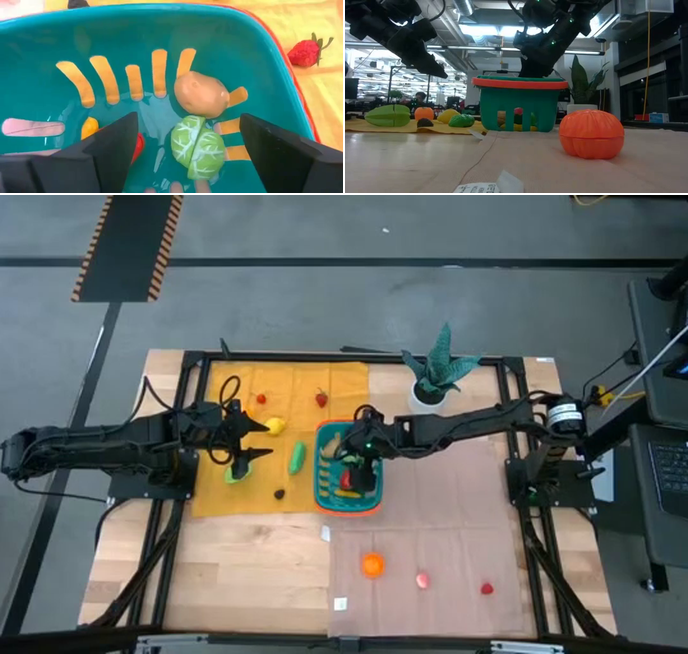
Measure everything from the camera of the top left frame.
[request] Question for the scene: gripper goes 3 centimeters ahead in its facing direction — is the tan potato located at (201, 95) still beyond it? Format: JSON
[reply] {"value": true}
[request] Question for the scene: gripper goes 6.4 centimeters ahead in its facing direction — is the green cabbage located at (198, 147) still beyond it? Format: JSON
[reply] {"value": false}
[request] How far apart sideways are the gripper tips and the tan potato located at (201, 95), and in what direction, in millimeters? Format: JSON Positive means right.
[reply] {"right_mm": 19}
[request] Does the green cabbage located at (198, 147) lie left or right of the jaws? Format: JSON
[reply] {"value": "right"}
